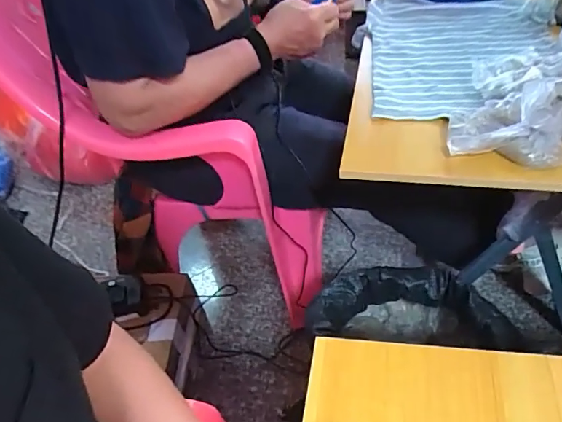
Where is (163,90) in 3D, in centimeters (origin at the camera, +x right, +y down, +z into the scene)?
(-17.4, -17.8, 74.2)

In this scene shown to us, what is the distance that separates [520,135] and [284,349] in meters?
0.660

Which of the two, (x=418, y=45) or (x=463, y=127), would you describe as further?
(x=418, y=45)

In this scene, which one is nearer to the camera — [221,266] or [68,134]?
[68,134]

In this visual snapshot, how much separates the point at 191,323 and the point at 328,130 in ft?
1.470

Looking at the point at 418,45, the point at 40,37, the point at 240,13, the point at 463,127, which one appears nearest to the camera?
the point at 463,127

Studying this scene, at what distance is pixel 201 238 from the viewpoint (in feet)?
4.310

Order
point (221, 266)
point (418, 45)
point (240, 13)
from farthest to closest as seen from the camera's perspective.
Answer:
point (221, 266) → point (240, 13) → point (418, 45)

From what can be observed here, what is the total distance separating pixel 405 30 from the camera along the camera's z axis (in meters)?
0.819

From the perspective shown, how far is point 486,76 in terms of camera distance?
62.8cm

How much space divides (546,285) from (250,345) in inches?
25.56

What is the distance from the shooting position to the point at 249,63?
74.6cm

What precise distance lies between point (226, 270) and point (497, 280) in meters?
0.676

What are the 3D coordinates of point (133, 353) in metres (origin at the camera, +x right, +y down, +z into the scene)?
(-0.109, 0.106, 0.354)

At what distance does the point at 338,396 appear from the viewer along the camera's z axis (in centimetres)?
39.4

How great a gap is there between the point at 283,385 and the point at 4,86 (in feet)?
2.347

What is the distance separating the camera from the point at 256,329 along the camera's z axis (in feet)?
3.433

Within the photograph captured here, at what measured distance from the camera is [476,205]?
81.1 centimetres

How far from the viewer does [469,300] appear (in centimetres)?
63.5

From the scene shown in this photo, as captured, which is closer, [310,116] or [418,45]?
[418,45]

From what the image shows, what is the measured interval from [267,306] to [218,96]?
1.707 ft

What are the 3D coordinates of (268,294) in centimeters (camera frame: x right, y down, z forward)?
(-2.9, 19.9, 111.3)

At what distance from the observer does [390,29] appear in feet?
2.730
